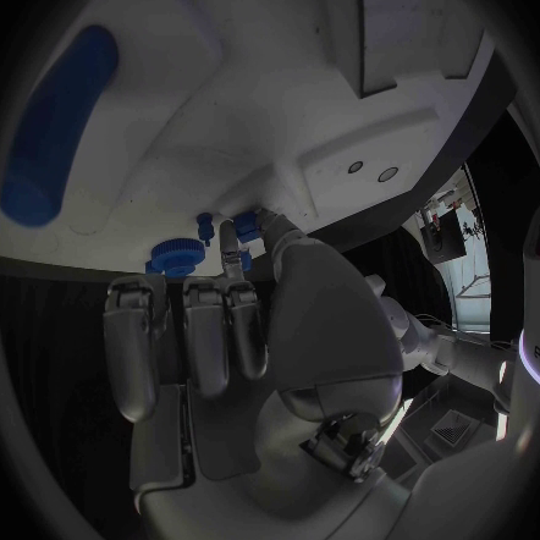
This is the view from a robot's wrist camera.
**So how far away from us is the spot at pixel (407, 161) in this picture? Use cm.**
11.0 cm or so.

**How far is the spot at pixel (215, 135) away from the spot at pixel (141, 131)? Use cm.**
That's roughly 3.8 cm.

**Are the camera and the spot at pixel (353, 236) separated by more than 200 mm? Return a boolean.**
true

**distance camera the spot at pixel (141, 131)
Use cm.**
I'd say 3.8 cm.

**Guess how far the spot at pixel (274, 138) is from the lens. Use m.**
0.081 m or so.

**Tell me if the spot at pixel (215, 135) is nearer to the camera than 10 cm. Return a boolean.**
true

